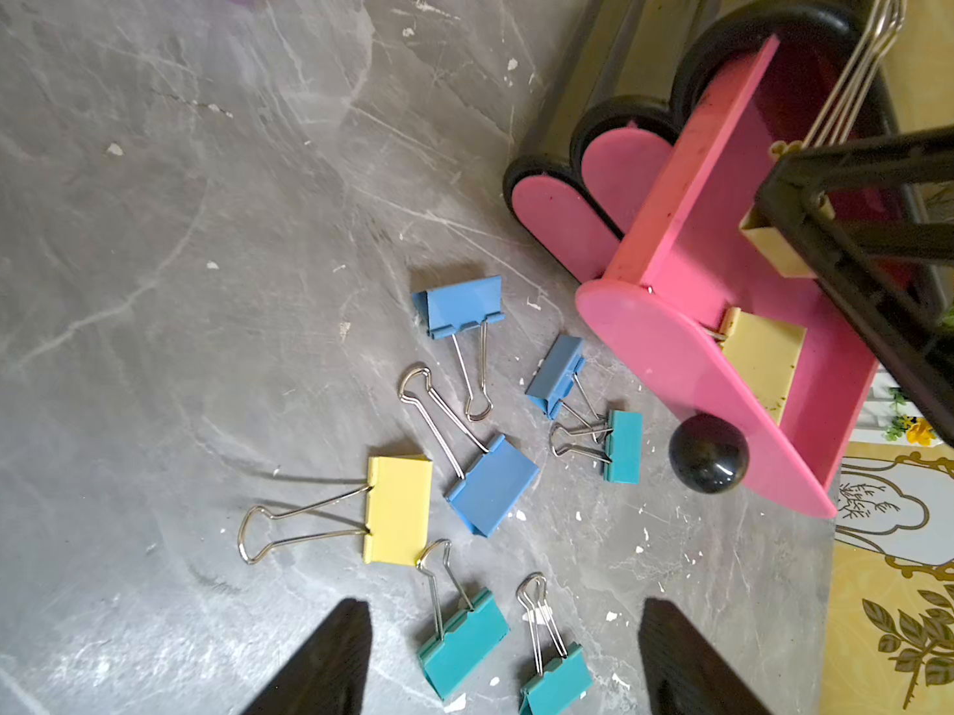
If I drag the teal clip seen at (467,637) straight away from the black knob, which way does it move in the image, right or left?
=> left
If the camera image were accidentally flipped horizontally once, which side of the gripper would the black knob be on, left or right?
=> left
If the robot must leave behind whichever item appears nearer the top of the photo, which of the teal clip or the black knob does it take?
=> the teal clip
